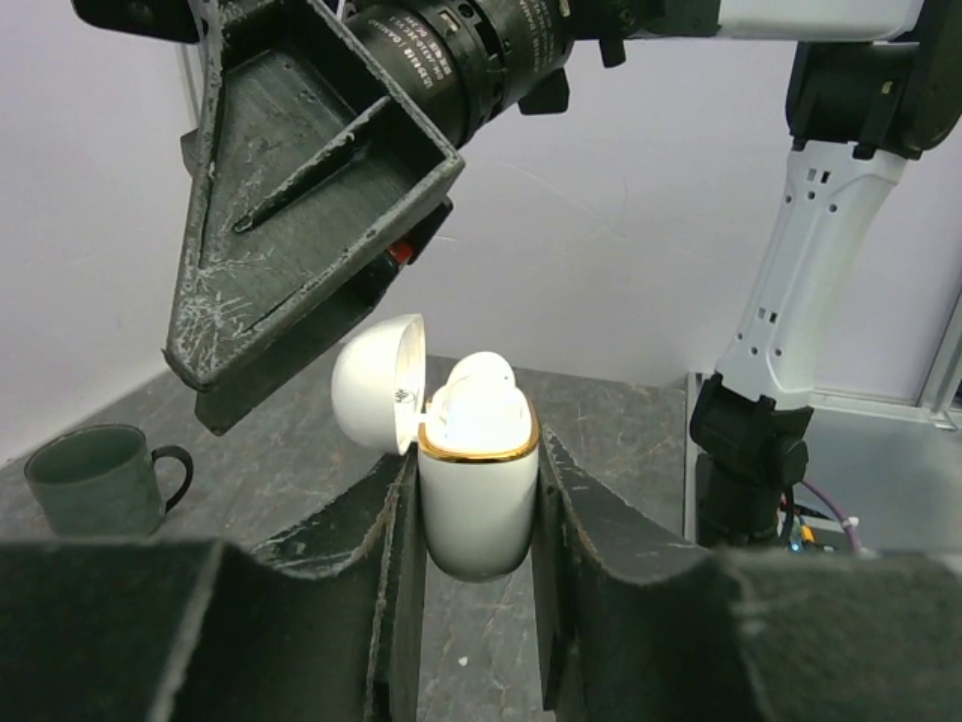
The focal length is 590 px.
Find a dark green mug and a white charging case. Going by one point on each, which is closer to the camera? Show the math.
Dark green mug: at (92, 480), depth ≈ 47.3 cm
White charging case: at (475, 435), depth ≈ 10.7 cm
Compare the depths: 10.7 < 47.3
Answer: white charging case
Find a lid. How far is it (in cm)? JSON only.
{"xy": [379, 376], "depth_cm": 10.7}
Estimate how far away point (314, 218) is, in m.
0.141
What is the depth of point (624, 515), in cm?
9.0
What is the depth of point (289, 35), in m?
0.147
